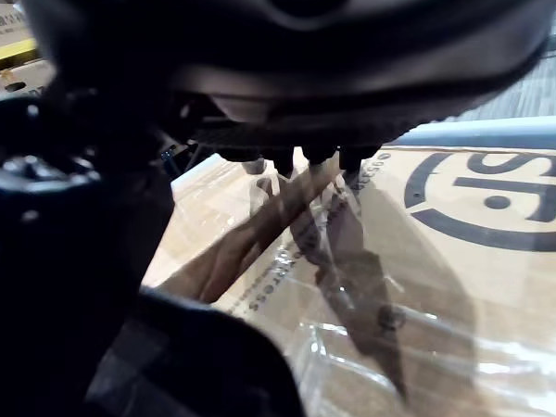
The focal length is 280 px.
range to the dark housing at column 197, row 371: 3.4 in
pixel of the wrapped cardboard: column 459, row 287
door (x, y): not in the image
